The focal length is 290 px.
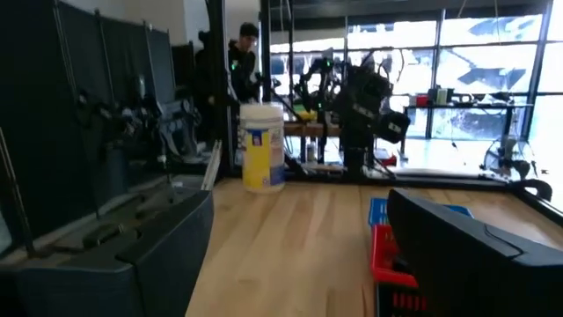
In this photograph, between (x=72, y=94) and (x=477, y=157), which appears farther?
(x=477, y=157)

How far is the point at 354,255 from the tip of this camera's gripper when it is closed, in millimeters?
375

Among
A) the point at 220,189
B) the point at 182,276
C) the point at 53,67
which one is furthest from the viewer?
the point at 53,67

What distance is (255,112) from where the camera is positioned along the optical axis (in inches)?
25.75

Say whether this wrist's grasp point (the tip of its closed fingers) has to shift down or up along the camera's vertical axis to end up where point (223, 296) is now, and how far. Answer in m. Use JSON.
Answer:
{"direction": "down", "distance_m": 0.158}

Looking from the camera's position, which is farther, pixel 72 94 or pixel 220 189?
pixel 72 94

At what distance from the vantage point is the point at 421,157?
3.48m

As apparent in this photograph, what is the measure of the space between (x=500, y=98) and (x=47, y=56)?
535.3cm

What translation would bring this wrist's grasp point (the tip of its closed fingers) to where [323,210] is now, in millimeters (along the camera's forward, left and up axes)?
(493, -79, -94)

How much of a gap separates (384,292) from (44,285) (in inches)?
12.69

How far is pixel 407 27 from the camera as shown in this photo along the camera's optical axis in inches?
170.97

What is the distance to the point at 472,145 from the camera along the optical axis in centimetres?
395.8

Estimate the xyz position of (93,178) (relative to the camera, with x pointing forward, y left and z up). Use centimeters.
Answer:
(251.3, 165.2, -18.5)

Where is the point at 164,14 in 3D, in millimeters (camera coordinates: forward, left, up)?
(3355, 1364, 1684)

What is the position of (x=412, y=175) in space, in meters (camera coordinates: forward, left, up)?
(0.770, -0.355, -0.049)

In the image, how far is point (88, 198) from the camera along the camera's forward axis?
2465 millimetres

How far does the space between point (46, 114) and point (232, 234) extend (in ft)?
7.50

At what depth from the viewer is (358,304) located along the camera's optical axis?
0.34 metres

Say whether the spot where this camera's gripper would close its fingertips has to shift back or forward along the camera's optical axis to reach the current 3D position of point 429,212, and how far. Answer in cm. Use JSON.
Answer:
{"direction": "back", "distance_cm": 2.6}

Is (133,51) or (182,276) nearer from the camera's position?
(182,276)

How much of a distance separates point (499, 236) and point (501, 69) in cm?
526.2

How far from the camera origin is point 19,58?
6.192ft

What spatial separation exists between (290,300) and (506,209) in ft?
1.71

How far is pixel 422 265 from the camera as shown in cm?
8.7

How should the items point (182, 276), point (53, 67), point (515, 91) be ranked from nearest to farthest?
point (182, 276)
point (53, 67)
point (515, 91)

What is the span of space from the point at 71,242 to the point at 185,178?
1.91 m

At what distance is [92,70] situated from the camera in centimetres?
243.2
